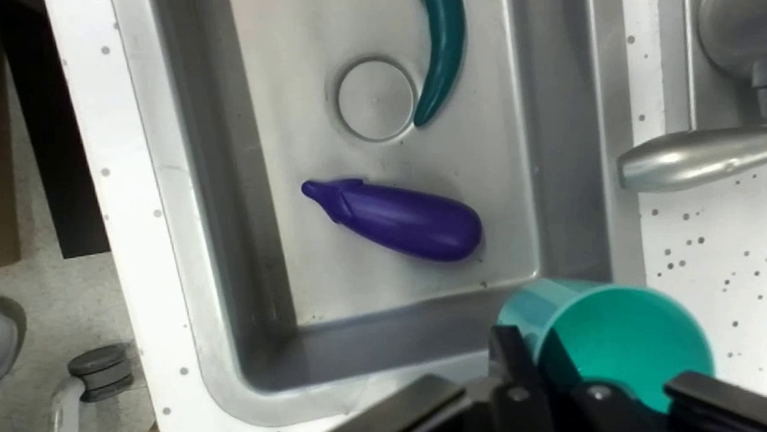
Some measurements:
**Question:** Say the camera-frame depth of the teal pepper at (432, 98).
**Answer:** 274 mm

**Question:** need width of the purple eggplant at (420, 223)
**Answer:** 27 mm

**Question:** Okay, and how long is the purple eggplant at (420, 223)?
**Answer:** 82 mm

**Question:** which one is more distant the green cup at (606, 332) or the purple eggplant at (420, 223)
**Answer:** the purple eggplant

